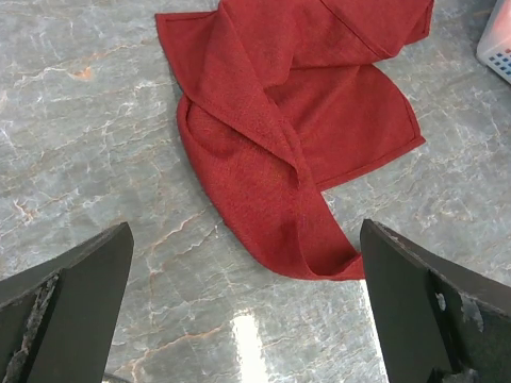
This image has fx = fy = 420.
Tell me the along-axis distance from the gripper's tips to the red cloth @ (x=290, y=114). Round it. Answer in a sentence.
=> The remaining forward travel before the fingers are even with the red cloth @ (x=290, y=114) is 0.26 m.
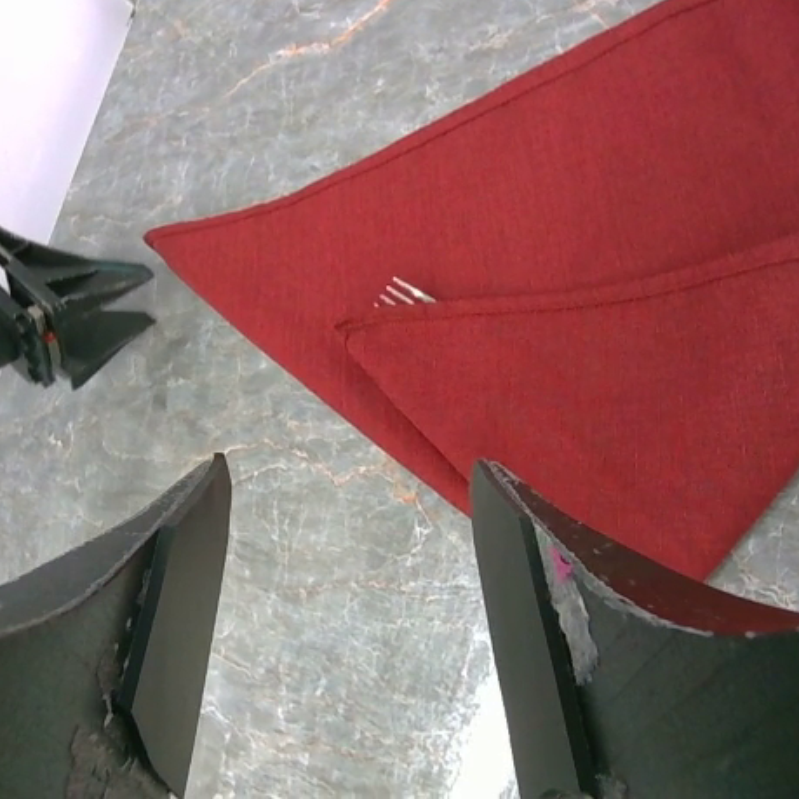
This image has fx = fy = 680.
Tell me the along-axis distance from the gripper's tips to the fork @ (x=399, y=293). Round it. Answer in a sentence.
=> The remaining forward travel before the fingers are even with the fork @ (x=399, y=293) is 0.23 m.
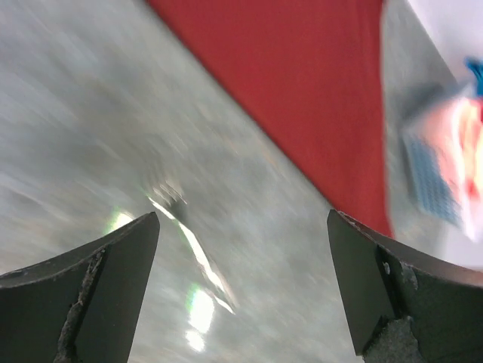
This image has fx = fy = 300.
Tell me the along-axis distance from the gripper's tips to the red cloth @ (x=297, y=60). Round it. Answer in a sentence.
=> The remaining forward travel before the fingers are even with the red cloth @ (x=297, y=60) is 0.28 m.
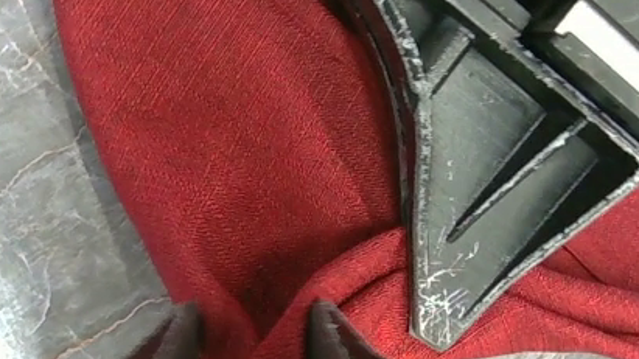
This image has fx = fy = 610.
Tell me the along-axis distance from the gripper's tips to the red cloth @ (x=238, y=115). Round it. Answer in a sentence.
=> The remaining forward travel before the fingers are even with the red cloth @ (x=238, y=115) is 0.06 m.
